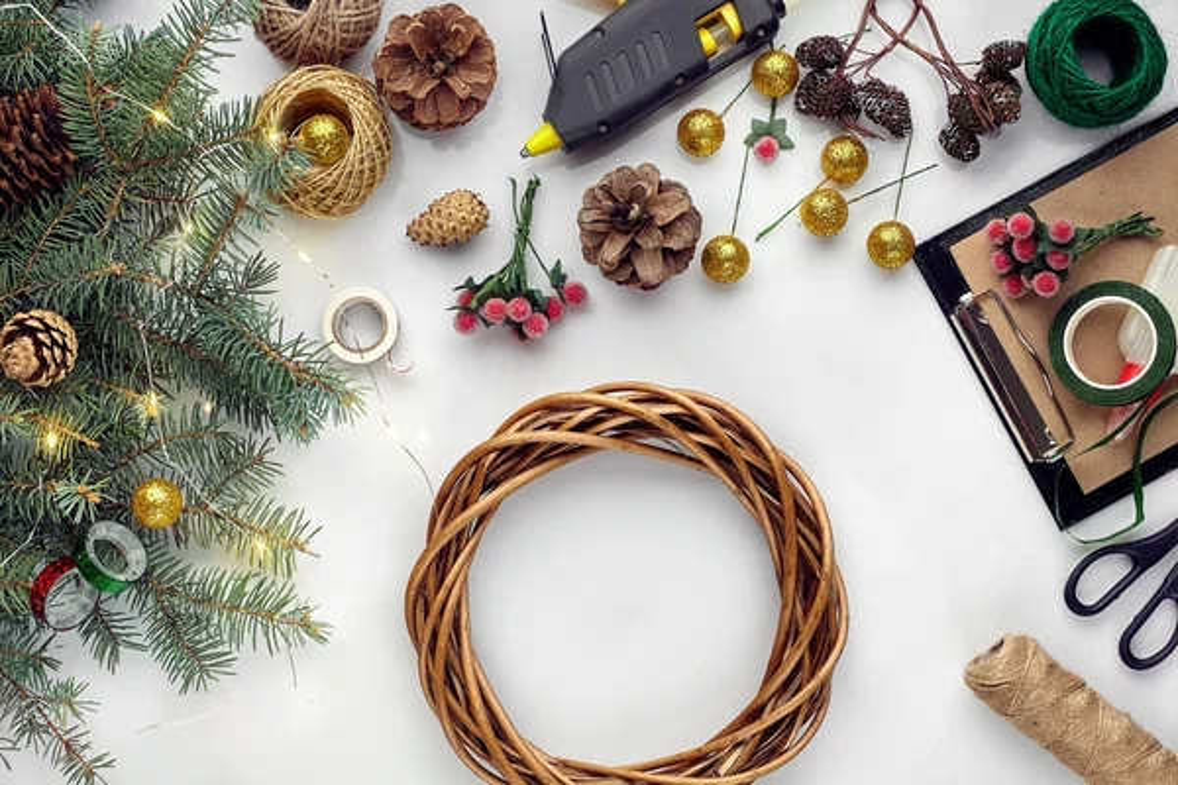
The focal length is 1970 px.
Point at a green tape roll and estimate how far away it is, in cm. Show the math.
Pixel: (1088, 307)
Edge pixels: (1047, 344), (1177, 340)
Size in the image = sqrt((1177 - 1047)^2 + (344 - 340)^2) = 130 px
True size ≈ 7.6 cm
Depth = focal length * true size / size in the image = 1970 * 7.6 / 130 = 115.2 cm
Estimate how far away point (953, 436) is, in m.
1.200
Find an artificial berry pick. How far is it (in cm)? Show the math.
Pixel: (1049, 248)
Edge pixels: (990, 263), (1153, 224)
Size in the image = sqrt((1153 - 990)^2 + (263 - 224)^2) = 168 px
True size ≈ 9.9 cm
Depth = focal length * true size / size in the image = 1970 * 9.9 / 168 = 116.1 cm
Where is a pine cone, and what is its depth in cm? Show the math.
Pixel: (639, 226)
Edge pixels: (589, 189), (686, 267)
Size in the image = sqrt((686 - 589)^2 + (267 - 189)^2) = 124 px
True size ≈ 7.2 cm
Depth = focal length * true size / size in the image = 1970 * 7.2 / 124 = 114.4 cm
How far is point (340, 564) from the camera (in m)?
1.213
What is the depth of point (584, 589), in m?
1.214
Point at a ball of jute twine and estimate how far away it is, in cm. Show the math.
Pixel: (360, 124)
Edge pixels: (311, 65), (352, 210)
Size in the image = sqrt((352 - 311)^2 + (210 - 65)^2) = 151 px
True size ≈ 8.8 cm
Depth = focal length * true size / size in the image = 1970 * 8.8 / 151 = 114.8 cm
